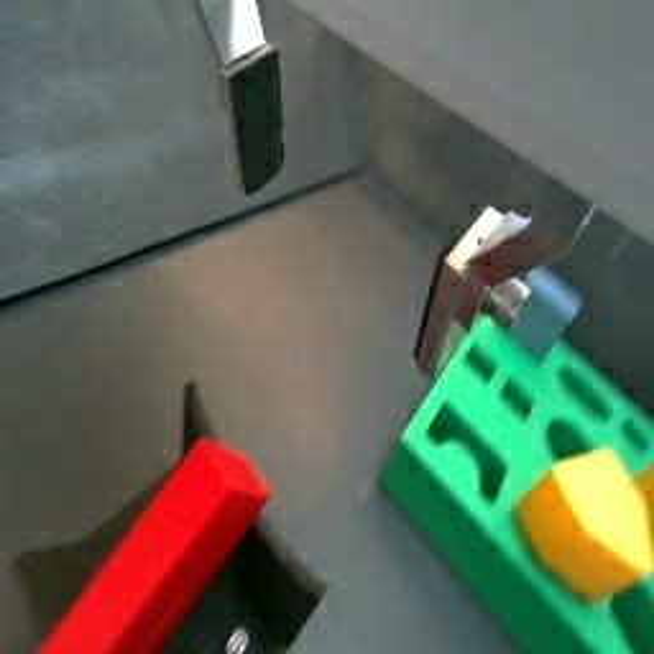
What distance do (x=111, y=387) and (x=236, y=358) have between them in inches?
4.01

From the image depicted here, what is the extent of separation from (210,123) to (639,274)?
0.491 m

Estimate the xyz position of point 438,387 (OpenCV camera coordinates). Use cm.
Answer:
(10.1, 3.8, 33.9)

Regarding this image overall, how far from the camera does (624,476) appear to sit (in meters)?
0.272

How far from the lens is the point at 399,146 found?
57.9 centimetres

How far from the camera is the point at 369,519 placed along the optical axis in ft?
1.028

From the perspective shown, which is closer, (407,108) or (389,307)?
(389,307)

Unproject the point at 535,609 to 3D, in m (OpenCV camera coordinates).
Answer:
(0.149, 0.146, 0.272)

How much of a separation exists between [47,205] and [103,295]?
7.0 centimetres

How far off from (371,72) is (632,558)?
0.530m

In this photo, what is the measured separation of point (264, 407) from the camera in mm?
340

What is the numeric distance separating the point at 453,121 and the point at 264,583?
1.574 ft

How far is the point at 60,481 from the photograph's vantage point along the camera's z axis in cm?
26.3

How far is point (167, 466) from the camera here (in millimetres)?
289

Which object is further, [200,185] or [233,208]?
[233,208]

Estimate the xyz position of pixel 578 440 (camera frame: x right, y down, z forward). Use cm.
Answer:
(23.9, 7.9, 36.5)

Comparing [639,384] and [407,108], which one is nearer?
[639,384]

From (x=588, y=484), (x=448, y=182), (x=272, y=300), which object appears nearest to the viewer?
(x=588, y=484)

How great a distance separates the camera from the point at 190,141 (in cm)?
42.1

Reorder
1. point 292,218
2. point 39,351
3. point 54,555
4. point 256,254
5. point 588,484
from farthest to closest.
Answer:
point 292,218
point 256,254
point 39,351
point 588,484
point 54,555

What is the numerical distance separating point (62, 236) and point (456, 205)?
0.459 m

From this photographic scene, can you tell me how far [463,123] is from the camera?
520mm

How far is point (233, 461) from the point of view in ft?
0.664
